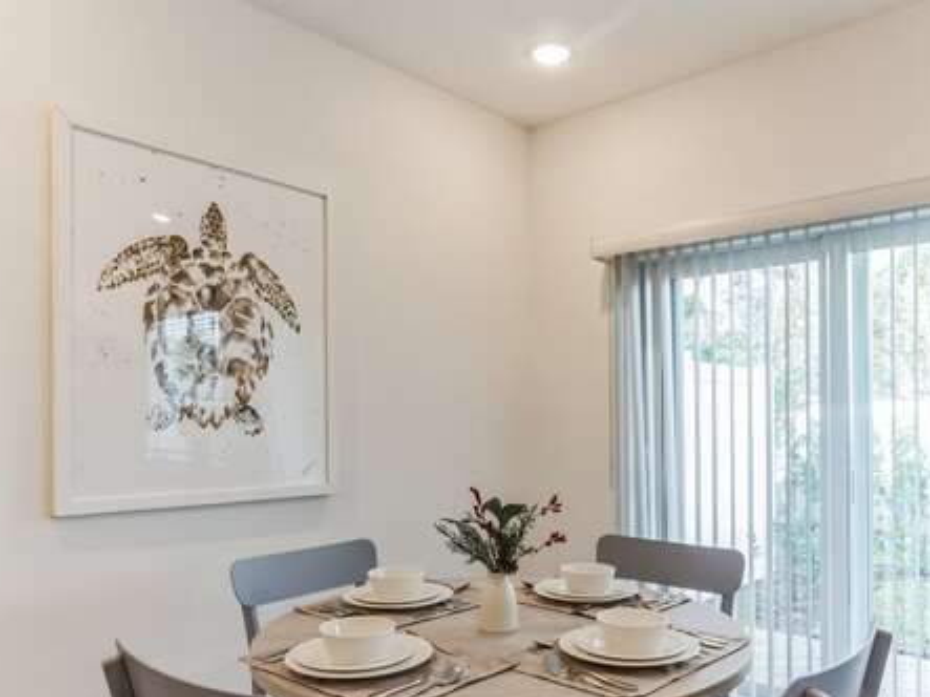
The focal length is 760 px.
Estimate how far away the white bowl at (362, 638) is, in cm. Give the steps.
Endpoints: (319, 632), (396, 632)
Actual span ≈ 14.1 cm
Span in pixels = 396 - 319 = 77 px
Depth = focal length × actual span / span in pixels = 760 × 14.1 / 77 = 139.2 cm
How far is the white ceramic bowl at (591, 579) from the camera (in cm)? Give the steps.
Endpoints: (560, 578), (615, 578)
Actual span ≈ 14.3 cm
Span in pixels = 615 - 560 = 55 px
Depth = focal length × actual span / span in pixels = 760 × 14.3 / 55 = 197.6 cm
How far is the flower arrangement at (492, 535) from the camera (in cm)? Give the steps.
Endpoints: (433, 526), (567, 537)
Actual span ≈ 30.0 cm
Span in pixels = √((567 - 433)² + (537 - 526)²) = 134 px
Depth = focal length × actual span / span in pixels = 760 × 30.0 / 134 = 170.1 cm
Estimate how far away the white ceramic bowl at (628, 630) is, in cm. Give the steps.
Endpoints: (599, 632), (668, 632)
Actual span ≈ 13.2 cm
Span in pixels = 668 - 599 = 69 px
Depth = focal length × actual span / span in pixels = 760 × 13.2 / 69 = 145.4 cm
